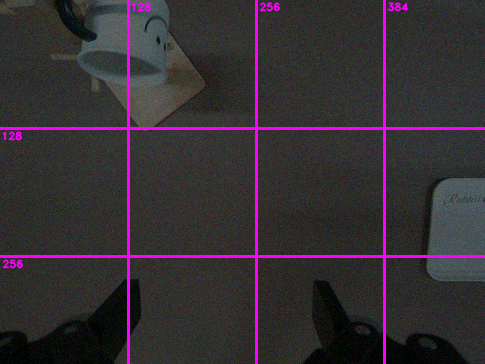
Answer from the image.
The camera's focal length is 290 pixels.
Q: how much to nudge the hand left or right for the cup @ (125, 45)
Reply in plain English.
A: It comes to 109 mm left.
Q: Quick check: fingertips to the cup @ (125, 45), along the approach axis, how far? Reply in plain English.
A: 143 mm more.
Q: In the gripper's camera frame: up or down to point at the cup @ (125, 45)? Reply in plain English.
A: Up, in the image.
